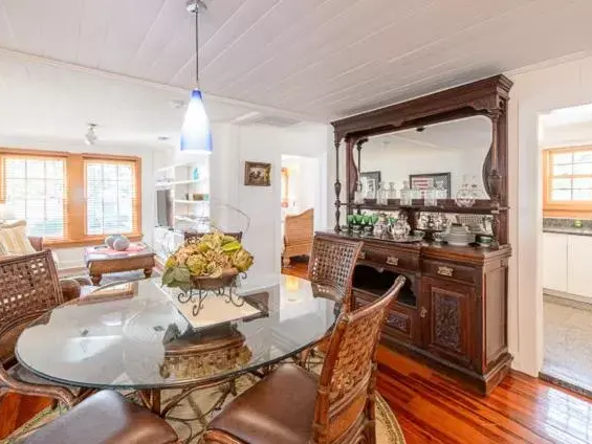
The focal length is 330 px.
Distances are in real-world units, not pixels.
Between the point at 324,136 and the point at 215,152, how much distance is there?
1.77 m

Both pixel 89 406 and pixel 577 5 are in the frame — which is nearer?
pixel 89 406

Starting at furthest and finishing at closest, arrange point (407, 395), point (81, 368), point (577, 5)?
1. point (407, 395)
2. point (577, 5)
3. point (81, 368)

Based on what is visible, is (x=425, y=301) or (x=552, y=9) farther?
(x=425, y=301)

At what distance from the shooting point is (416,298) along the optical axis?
2589mm

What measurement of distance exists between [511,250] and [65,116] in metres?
5.01

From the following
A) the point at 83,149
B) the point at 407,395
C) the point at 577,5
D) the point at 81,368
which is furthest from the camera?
the point at 83,149

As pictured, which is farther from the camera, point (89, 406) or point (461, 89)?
point (461, 89)

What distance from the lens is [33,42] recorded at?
2045 millimetres

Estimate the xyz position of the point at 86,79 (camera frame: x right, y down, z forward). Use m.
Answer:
(-1.71, -1.17, 2.79)

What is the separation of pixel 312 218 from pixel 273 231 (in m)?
1.87

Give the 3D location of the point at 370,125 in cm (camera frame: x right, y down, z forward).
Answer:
(73, -95, 326)

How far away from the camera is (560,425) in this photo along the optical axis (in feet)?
6.07

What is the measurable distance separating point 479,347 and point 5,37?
3477 mm

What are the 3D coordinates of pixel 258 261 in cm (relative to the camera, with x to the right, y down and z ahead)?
(-53, 56, 480)

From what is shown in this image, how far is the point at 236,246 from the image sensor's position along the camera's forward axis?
1.71 m

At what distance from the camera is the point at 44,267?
1.96m

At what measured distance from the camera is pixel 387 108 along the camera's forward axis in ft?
10.1

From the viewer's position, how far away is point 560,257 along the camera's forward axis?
3.99 metres

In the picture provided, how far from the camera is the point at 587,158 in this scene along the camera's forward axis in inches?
168

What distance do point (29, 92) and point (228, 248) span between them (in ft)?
9.68

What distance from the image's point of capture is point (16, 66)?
2542mm

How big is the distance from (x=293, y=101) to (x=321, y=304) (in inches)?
82.3
